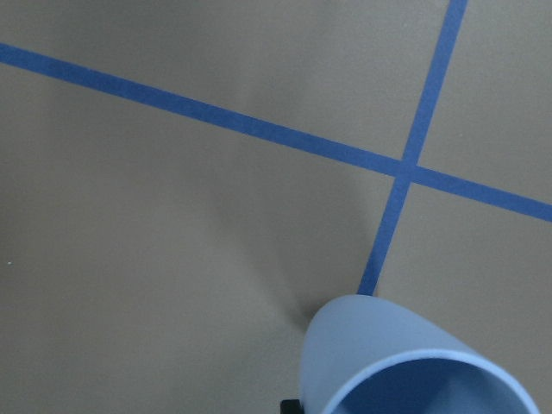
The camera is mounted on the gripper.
Along the viewing direction, how far away is point (223, 93)?
A. 8.7 in
B. 12.5 in
Answer: A. 8.7 in
Checking: how far is point (410, 194) from my camera right now?
A. 5.9 in
B. 9.3 in
C. 14.7 in
Answer: B. 9.3 in
Estimate the distance between the camera and point (172, 189).
A. 9.0 in
B. 4.7 in
C. 17.0 in
D. 32.4 in
Answer: A. 9.0 in
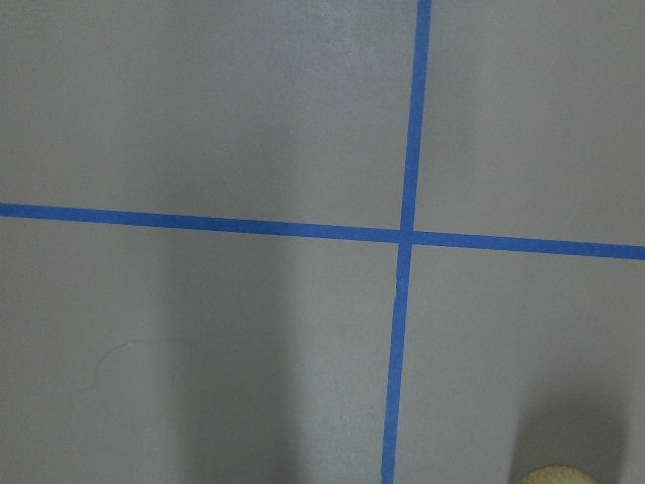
Along the viewing direction, how far away is point (142, 261)?
A. 13.9 in
B. 5.0 in
C. 9.9 in
D. 7.0 in
Answer: A. 13.9 in
Checking: how far is point (559, 244) from my camera right now?
A. 13.5 in
B. 27.8 in
Answer: A. 13.5 in
Estimate the distance between the camera and point (551, 250).
A. 22.5 in
B. 13.5 in
Answer: B. 13.5 in
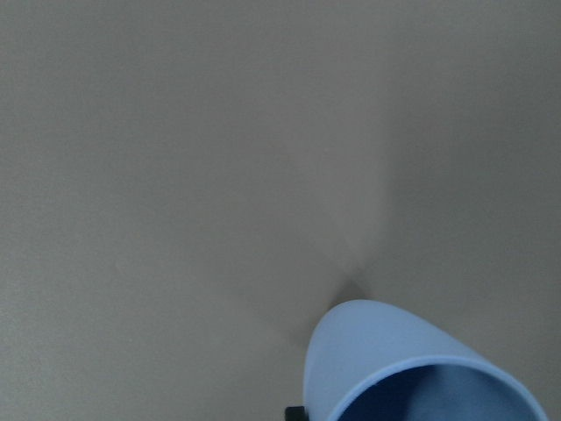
Along the viewing direction, how far away is point (364, 301)?
A. 37.4 in
B. 18.6 in
C. 9.2 in
Answer: C. 9.2 in
Checking: how far is point (465, 203) from my camera right now?
A. 9.4 in
B. 16.0 in
Answer: A. 9.4 in
Estimate the distance between the camera and point (159, 361).
A. 9.2 in
B. 16.3 in
Answer: A. 9.2 in
